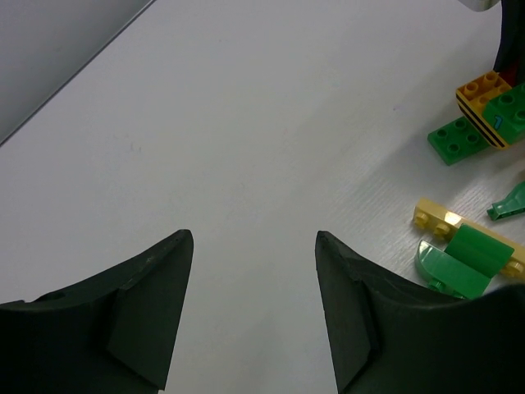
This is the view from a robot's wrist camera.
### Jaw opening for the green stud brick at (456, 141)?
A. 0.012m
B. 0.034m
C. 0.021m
B

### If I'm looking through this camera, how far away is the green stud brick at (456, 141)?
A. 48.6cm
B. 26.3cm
B

